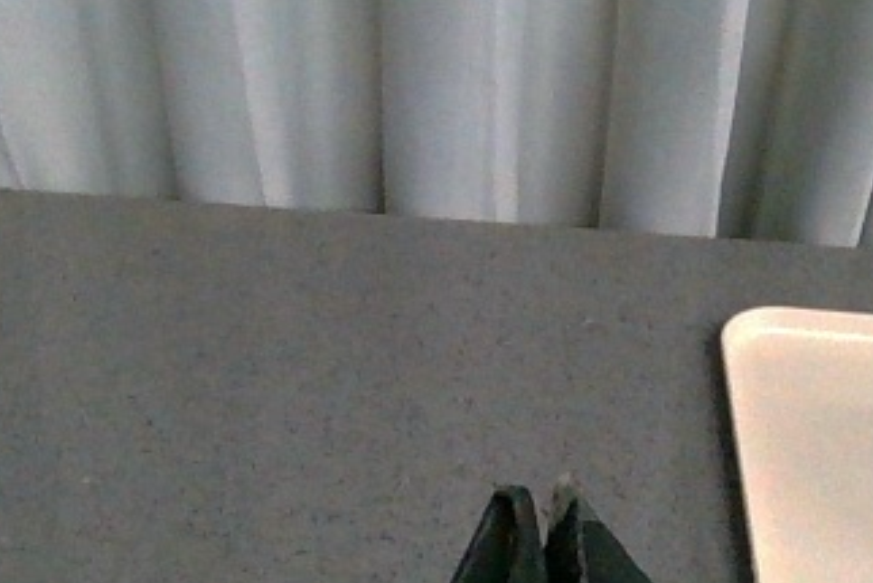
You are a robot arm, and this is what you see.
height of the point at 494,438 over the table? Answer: ~0.0 cm
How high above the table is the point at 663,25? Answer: ~13.3 cm
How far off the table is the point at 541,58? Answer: ~10.2 cm
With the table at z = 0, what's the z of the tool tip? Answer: ~22.7 cm
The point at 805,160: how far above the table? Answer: ~5.6 cm
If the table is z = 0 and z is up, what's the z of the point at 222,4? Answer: ~13.4 cm
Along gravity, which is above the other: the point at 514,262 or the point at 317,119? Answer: the point at 317,119
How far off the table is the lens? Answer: ~29.6 cm
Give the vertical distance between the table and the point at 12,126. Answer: ~5.3 cm
